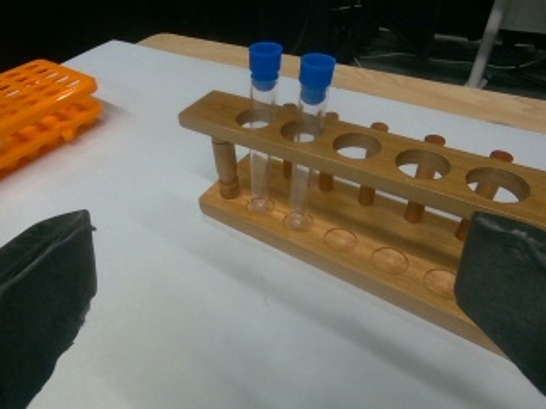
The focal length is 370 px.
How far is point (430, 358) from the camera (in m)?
0.185
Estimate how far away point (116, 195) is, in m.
0.310
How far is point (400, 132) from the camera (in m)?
0.327
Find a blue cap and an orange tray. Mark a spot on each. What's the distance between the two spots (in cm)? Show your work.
Blue cap: pixel (265, 50), depth ≈ 18.3 cm
Orange tray: pixel (41, 104), depth ≈ 34.8 cm
Offset in the image plane ≈ 19.9 cm
Depth offset = 34.8 - 18.3 = 16.5 cm
Total distance = sqrt(offset in the image plane^2 + depth offset^2) = sqrt(19.9^2 + 16.5^2) = 25.9 cm
